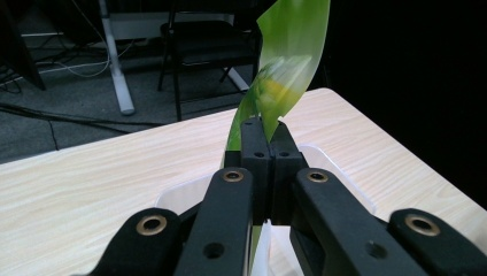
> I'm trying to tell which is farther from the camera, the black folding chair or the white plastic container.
The black folding chair.
